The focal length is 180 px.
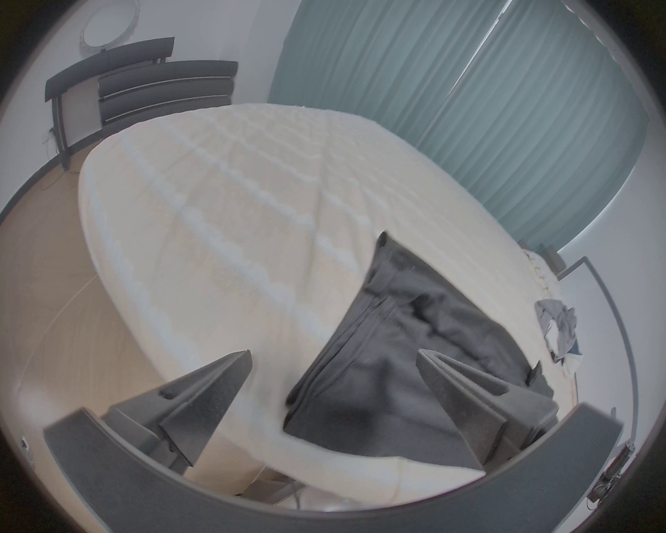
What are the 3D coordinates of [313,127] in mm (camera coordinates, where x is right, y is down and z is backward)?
(-48, -360, -395)

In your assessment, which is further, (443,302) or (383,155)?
(383,155)

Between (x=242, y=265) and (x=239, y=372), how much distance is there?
0.269ft

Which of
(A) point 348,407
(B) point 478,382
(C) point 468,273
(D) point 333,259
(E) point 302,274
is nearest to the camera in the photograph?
(B) point 478,382

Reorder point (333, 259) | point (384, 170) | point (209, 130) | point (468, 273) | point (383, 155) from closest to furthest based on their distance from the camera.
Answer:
1. point (333, 259)
2. point (209, 130)
3. point (468, 273)
4. point (384, 170)
5. point (383, 155)

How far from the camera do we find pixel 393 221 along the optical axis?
267 millimetres

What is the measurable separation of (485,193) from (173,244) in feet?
5.98

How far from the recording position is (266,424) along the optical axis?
8.5 centimetres

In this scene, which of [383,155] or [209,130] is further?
[383,155]

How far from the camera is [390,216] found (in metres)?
0.27

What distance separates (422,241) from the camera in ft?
0.89

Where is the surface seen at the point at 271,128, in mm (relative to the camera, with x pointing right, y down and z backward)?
(-122, -276, -297)

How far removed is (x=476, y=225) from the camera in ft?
1.72

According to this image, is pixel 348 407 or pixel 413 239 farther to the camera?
pixel 413 239

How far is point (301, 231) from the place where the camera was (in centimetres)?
17.8

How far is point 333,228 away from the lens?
0.666 ft

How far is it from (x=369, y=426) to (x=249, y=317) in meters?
0.11

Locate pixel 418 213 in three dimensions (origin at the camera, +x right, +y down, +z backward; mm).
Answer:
(172, -105, -329)

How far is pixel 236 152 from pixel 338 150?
228mm

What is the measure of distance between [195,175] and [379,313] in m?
0.24

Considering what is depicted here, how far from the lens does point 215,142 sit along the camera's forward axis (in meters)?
0.21

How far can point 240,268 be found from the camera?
13.1 centimetres

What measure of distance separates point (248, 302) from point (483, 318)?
0.939 ft
